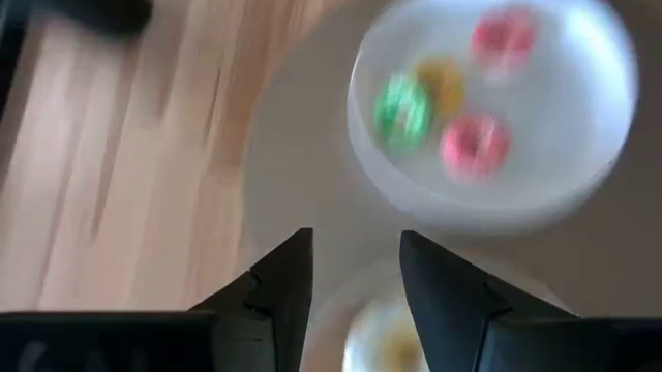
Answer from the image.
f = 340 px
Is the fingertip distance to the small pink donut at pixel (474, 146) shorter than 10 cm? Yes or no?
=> No
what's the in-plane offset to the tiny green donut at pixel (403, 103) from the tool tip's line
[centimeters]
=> 4.6 right and 2.8 up
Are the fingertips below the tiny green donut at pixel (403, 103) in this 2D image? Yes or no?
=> Yes
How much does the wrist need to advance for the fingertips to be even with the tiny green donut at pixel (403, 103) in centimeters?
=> 18.4
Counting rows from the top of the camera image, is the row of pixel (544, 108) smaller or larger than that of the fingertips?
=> Smaller
